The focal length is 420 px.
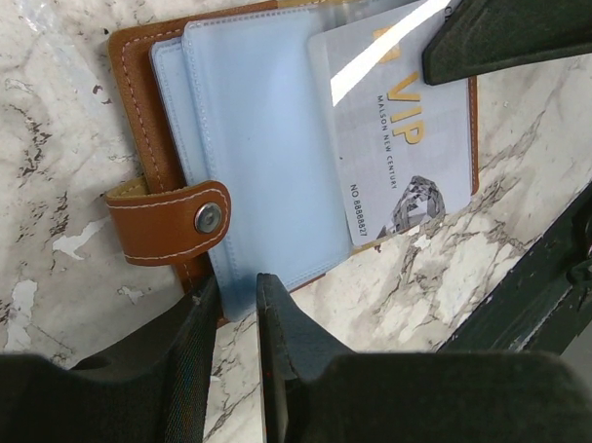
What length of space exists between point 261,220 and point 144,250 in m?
0.043

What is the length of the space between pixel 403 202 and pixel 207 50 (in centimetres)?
10.4

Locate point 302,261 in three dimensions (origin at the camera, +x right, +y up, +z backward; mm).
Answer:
(2, -15, -160)

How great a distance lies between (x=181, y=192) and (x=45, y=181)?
0.039 metres

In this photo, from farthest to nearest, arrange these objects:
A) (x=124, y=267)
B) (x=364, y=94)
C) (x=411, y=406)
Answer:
(x=364, y=94), (x=124, y=267), (x=411, y=406)

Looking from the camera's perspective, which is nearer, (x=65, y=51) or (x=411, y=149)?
(x=65, y=51)

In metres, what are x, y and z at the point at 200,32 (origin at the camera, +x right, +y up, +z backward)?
(-0.027, 0.053, -0.118)

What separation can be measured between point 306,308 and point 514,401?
15.3cm

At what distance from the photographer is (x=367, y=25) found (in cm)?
15.1

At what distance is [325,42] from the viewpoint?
0.476 ft

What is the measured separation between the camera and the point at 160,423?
5.8 centimetres

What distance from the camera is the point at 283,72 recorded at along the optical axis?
0.451 ft

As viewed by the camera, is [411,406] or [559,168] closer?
[411,406]

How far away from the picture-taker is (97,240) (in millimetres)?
125

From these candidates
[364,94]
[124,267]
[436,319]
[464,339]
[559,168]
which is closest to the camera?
[124,267]

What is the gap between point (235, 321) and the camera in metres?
0.151

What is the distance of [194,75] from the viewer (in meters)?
0.119

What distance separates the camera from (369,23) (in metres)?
0.151

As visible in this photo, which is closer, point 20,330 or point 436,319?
point 20,330

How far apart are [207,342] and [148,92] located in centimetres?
7.2

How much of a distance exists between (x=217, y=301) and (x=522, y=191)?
21.3 centimetres

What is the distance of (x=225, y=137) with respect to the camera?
0.424ft

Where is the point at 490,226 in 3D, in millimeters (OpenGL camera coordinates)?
(112, -3, -257)
